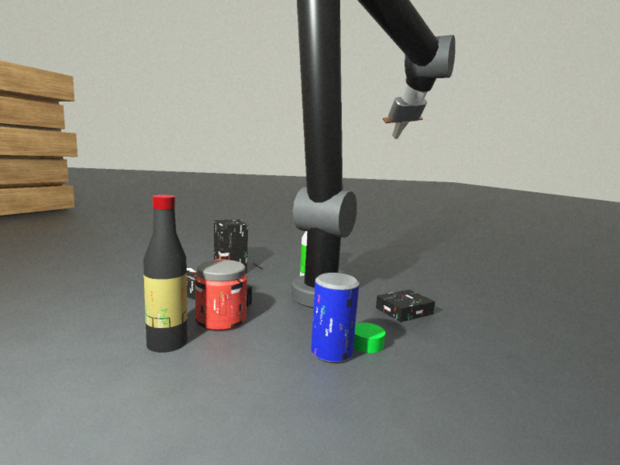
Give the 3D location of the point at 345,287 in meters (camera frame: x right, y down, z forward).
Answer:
(0.050, 0.079, 0.519)

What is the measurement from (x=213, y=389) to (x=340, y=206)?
0.381 m

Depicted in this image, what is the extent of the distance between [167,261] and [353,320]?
11.13 inches

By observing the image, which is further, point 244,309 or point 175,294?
point 244,309

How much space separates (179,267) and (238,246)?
14.34 inches

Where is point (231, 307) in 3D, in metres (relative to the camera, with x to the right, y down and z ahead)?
(-0.133, 0.126, 0.614)

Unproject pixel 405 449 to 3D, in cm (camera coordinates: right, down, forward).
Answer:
(10.2, 23.2, 38.8)

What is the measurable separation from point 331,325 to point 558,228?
1943mm

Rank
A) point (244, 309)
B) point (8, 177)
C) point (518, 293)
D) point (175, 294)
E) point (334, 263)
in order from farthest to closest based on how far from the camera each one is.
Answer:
point (8, 177), point (518, 293), point (334, 263), point (244, 309), point (175, 294)

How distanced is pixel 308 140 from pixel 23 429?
563mm

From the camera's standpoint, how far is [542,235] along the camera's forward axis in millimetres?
1722

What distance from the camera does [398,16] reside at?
0.731 metres

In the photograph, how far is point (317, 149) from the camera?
26.42 inches

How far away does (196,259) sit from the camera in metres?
1.019

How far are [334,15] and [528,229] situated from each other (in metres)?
1.684

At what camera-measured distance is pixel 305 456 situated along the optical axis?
1.220 feet

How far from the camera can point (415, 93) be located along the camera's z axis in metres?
0.952

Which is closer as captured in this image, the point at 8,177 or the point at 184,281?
the point at 184,281

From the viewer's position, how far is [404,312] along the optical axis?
69.5cm

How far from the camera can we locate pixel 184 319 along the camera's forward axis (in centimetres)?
56.1

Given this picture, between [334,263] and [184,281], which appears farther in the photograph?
[334,263]

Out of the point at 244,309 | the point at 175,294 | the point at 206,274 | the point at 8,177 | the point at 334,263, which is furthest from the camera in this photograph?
the point at 8,177

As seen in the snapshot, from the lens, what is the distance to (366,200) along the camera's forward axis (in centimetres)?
275.2
